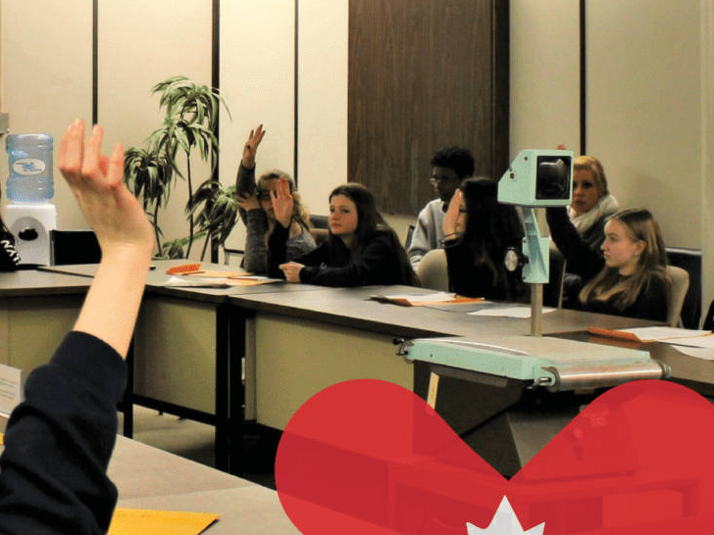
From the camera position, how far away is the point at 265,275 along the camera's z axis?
22.1ft

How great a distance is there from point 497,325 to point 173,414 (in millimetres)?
2249

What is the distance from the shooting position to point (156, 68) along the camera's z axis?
9.89 metres

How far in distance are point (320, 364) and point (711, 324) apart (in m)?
1.47

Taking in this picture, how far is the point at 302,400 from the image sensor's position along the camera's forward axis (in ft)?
18.3

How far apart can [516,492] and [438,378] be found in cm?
203

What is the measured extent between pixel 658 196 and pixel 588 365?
15.7 feet

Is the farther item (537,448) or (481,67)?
(481,67)

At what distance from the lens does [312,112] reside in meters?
9.21

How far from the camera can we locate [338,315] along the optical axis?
515 cm

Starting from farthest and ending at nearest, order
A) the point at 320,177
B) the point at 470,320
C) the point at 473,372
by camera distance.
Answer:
the point at 320,177 > the point at 470,320 > the point at 473,372

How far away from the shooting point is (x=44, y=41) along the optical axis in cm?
946

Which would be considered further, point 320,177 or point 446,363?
point 320,177

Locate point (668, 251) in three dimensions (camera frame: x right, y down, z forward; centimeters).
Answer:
(154, -8, 700)

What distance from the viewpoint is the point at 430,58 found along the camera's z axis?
804 centimetres

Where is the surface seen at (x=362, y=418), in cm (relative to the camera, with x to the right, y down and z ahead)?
(1, 17, 156)

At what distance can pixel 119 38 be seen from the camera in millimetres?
9744

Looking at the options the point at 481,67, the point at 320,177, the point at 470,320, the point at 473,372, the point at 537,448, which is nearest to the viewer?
the point at 473,372

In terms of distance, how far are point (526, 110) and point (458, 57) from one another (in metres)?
0.51

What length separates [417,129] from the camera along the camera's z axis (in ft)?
26.6

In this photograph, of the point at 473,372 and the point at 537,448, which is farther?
the point at 537,448

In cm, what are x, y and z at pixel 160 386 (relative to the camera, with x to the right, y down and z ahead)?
(-91, 55, 633)

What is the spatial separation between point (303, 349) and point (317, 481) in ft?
12.8
